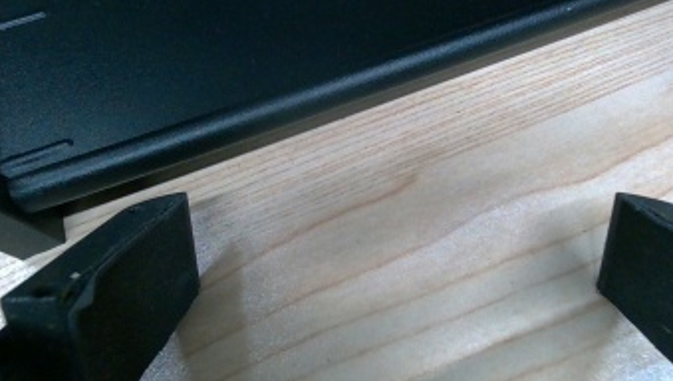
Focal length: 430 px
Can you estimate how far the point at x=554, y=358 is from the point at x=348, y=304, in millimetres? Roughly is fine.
Just about 61 millimeters.
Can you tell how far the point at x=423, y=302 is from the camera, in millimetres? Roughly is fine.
129 millimeters.
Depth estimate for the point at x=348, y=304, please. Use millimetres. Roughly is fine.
Somewhere near 131 millimeters.
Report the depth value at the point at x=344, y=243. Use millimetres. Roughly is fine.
It's about 138 millimeters away.
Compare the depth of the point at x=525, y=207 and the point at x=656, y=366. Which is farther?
That's the point at x=525, y=207.
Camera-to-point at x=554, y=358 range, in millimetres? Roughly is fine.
I'd estimate 120 millimeters.
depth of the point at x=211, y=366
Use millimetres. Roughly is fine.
The camera is 120 millimeters from the point at x=211, y=366.
